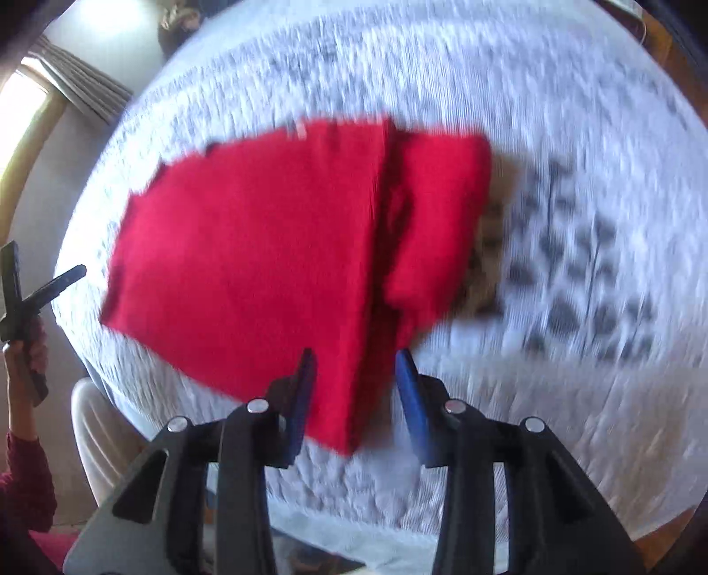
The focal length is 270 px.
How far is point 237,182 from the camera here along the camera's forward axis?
26.0 cm

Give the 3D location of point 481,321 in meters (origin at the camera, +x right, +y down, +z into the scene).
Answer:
(0.081, 0.020, 0.160)

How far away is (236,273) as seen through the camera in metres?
0.222

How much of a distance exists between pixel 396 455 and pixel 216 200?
0.984 ft

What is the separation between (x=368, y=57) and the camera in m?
0.268

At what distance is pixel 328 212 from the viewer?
21.0 centimetres

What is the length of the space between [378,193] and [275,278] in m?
0.103

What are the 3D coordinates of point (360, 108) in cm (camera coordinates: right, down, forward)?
(0.6, -19.3, 24.2)

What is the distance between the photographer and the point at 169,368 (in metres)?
0.239

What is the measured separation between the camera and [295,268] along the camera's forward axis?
205 millimetres

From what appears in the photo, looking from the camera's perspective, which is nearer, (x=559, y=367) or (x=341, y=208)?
(x=559, y=367)

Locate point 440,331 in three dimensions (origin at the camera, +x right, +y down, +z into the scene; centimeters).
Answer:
(5.5, 2.7, 16.7)

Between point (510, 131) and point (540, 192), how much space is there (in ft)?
0.217

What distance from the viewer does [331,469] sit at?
0.560ft

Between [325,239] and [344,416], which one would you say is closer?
[344,416]

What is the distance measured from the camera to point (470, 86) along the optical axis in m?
0.200

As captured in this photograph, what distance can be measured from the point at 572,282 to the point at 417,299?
11.4cm

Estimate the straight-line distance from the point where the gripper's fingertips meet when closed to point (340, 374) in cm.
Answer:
4.8

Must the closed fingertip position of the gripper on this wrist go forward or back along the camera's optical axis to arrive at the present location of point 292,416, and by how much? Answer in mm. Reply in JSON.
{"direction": "back", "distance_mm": 52}

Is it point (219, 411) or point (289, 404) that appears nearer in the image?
point (289, 404)

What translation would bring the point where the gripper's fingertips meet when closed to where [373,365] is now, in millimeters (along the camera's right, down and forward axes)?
(11, 13, 45)

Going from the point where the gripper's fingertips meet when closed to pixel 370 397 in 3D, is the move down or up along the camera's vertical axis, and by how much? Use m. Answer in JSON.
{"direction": "down", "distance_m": 0.035}

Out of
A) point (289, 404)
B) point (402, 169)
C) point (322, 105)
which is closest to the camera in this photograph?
point (289, 404)

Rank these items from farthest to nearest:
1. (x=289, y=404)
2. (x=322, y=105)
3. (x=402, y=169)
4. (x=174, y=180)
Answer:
(x=174, y=180), (x=322, y=105), (x=402, y=169), (x=289, y=404)

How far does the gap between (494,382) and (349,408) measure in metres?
0.096

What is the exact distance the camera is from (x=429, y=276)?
0.521 feet
